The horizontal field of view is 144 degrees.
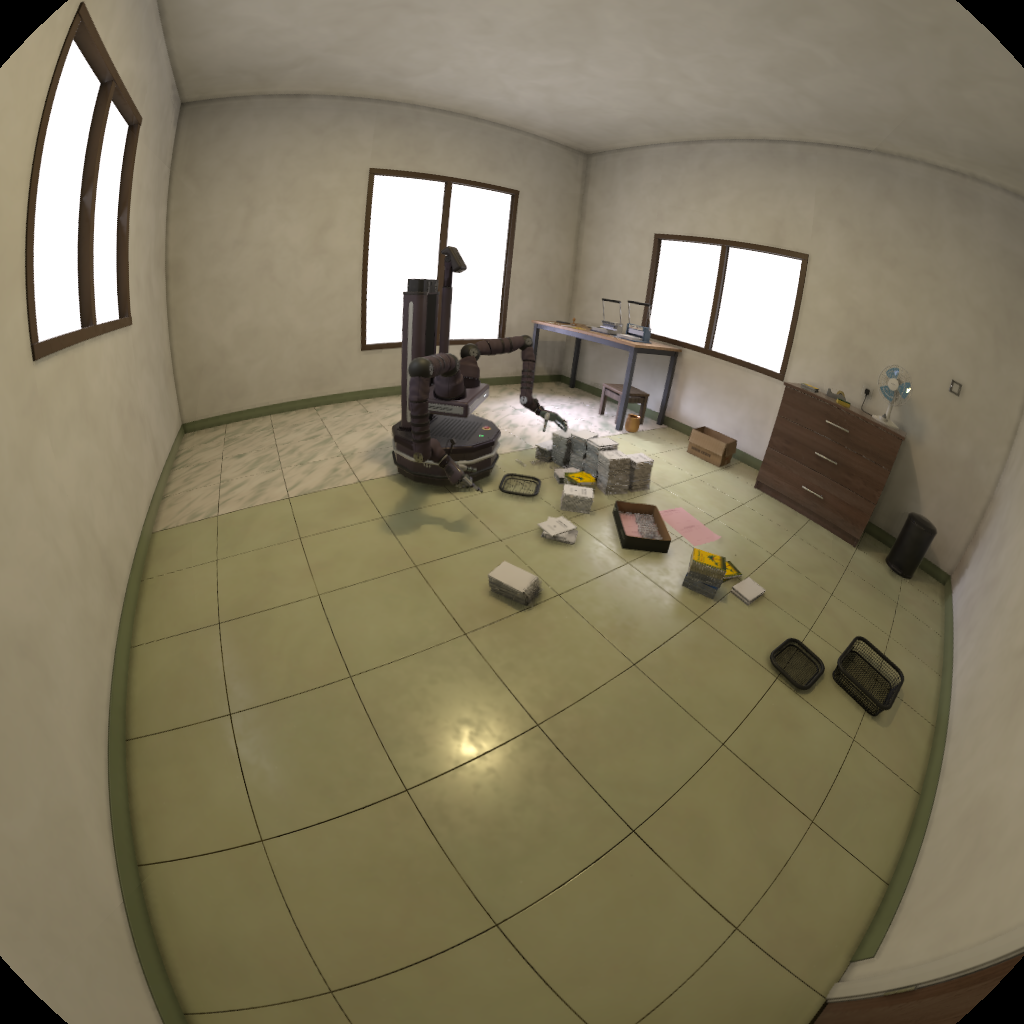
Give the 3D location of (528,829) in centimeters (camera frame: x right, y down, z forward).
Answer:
(3.9, 74.6, 75.8)

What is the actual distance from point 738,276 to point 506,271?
2.190 m

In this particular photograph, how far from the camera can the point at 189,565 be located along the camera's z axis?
1361mm

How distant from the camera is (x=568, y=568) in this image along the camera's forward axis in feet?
5.410

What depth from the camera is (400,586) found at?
1.458 meters

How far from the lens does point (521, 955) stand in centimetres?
48.1

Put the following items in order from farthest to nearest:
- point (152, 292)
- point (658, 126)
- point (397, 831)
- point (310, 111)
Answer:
1. point (658, 126)
2. point (310, 111)
3. point (152, 292)
4. point (397, 831)

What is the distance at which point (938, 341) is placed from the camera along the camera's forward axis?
1.424 meters

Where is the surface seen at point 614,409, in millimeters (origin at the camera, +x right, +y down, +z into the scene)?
(1007, -1007, 3846)

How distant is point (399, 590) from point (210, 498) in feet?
4.416

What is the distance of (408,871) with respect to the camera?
63.4cm

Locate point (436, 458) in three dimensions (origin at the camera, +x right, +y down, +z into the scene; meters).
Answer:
(-0.319, -0.226, 1.699)

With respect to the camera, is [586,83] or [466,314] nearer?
[586,83]

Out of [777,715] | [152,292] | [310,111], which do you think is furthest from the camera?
[310,111]

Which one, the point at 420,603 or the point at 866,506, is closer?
the point at 420,603

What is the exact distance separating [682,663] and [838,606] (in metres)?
1.051

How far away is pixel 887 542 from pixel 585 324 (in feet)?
11.782

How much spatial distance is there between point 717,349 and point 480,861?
11.992ft

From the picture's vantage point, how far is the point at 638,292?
11.198ft

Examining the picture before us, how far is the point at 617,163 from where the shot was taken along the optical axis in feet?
9.862

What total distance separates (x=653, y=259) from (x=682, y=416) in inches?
60.02

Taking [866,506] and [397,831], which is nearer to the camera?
[397,831]

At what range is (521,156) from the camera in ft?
9.625
